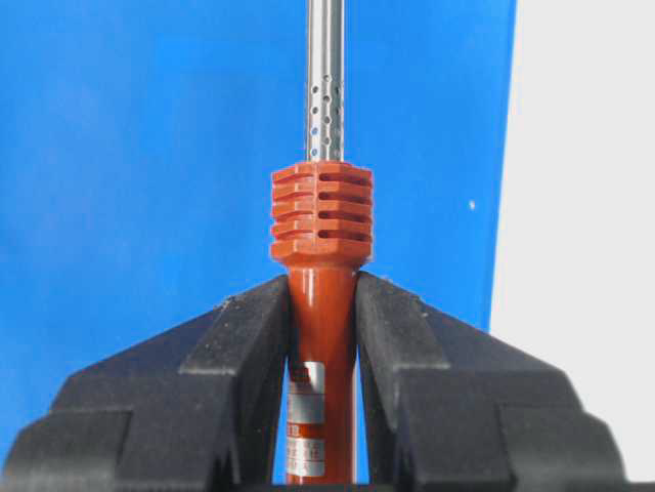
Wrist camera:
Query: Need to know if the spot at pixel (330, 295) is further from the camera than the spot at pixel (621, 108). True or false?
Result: False
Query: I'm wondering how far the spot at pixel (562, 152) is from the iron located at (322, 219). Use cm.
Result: 21.9
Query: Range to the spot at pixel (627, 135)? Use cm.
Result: 32.4
